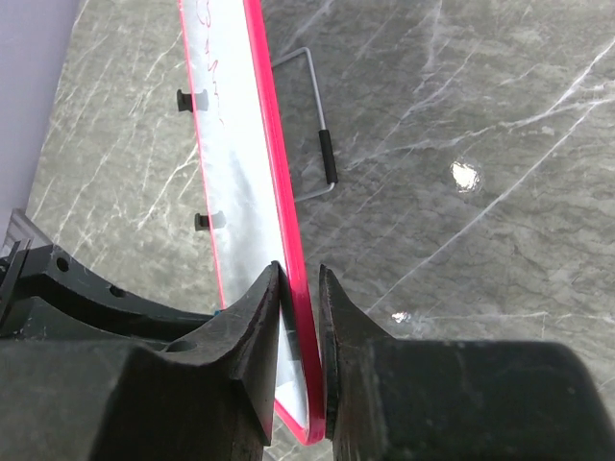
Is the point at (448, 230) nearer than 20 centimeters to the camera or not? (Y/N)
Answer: N
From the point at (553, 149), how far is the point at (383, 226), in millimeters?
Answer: 141
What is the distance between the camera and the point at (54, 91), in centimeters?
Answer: 64.2
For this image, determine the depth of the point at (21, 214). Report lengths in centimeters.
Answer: 67.4
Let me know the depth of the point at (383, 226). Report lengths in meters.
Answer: 0.335
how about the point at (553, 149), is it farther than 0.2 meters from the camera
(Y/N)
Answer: Y
